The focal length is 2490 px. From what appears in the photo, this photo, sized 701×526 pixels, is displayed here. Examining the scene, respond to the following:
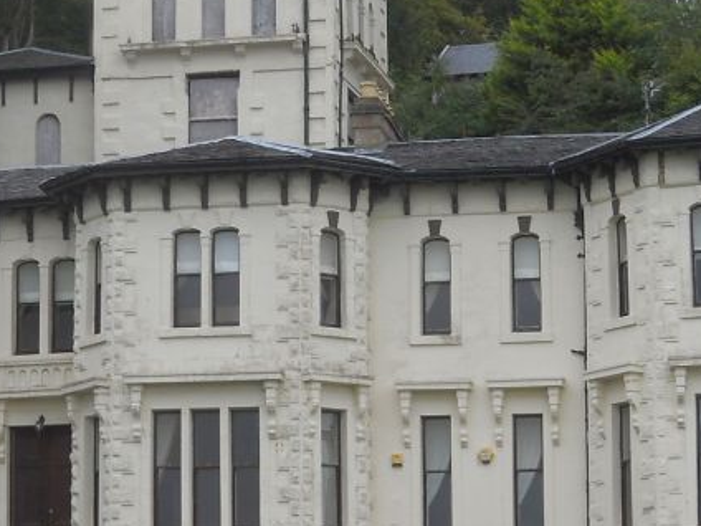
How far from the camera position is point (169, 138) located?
177 ft

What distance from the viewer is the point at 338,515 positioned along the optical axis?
1746 inches

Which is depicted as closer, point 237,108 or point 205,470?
point 205,470

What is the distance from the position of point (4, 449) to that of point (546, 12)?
22969 millimetres

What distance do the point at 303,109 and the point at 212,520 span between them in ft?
40.9

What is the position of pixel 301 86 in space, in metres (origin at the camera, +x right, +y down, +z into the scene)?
(-1.05, -3.79, 53.64)

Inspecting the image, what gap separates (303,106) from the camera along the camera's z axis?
53525mm

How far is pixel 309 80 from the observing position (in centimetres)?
5361

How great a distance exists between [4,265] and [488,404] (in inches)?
385

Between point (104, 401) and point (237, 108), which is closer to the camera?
point (104, 401)

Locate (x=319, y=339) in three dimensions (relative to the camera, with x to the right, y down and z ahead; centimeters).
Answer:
(-54, 137, 4435)

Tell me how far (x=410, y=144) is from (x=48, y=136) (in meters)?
12.1

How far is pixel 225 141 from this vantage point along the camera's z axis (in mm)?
45036

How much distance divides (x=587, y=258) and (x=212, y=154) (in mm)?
6990

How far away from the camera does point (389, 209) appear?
4597 cm

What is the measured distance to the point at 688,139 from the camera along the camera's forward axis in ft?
141

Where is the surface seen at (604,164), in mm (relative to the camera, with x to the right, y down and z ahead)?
(4499, -1744, 44238)

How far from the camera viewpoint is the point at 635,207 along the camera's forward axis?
4367cm

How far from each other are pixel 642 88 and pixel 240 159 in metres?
18.8

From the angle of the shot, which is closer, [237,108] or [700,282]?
[700,282]

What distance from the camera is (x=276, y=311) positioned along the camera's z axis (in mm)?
44144
